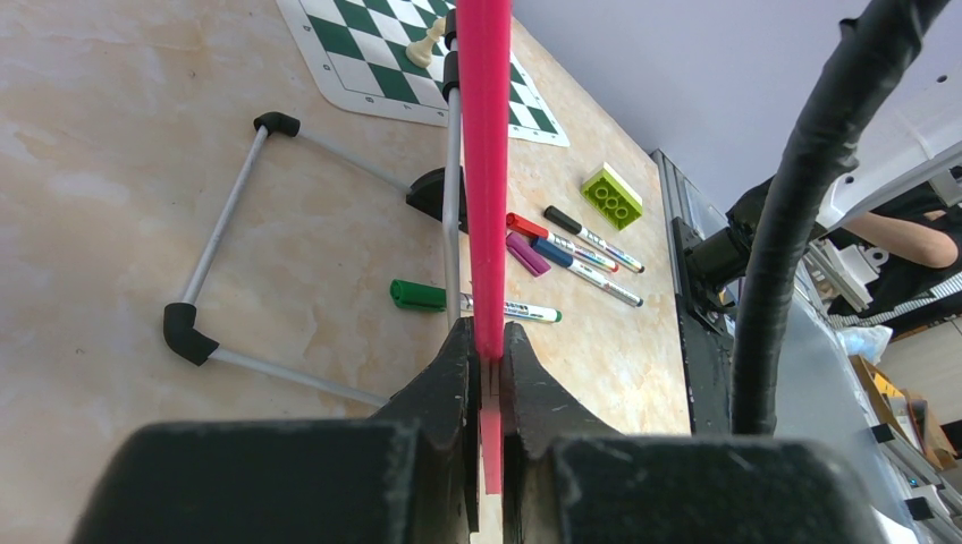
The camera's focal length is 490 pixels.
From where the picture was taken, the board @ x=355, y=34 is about 15.6 in away.
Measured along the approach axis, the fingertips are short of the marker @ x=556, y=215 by 9.6 in.
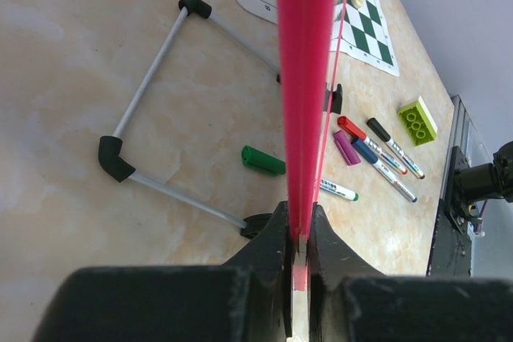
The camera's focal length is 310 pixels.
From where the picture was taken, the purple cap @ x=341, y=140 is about 13.2 in away.
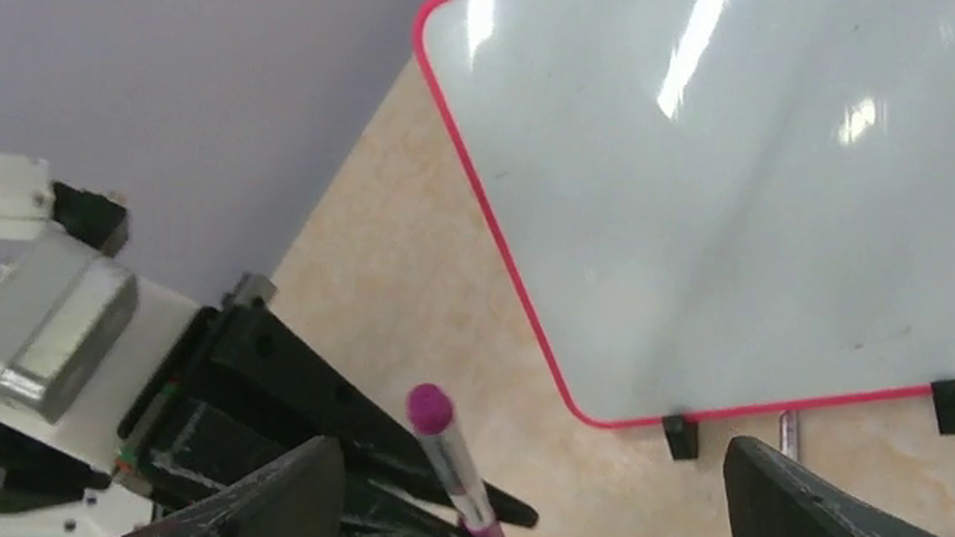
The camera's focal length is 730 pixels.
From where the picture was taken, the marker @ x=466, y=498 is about 9.0 in away.
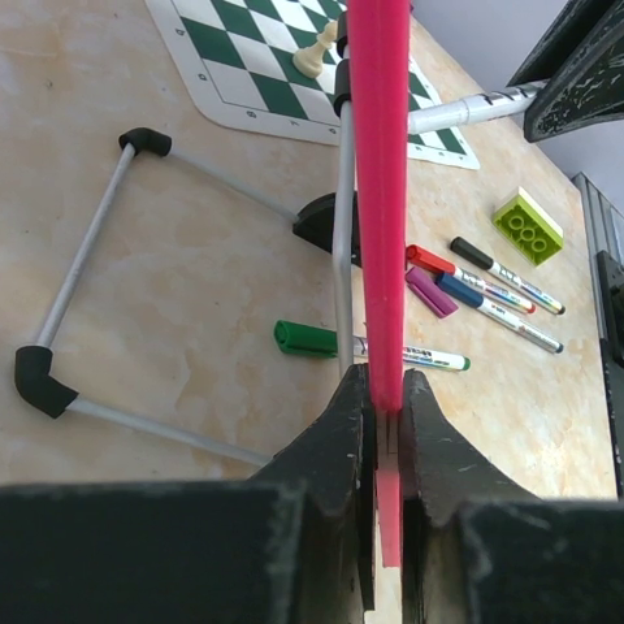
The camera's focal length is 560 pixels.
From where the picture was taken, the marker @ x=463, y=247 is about 17.5 in away.
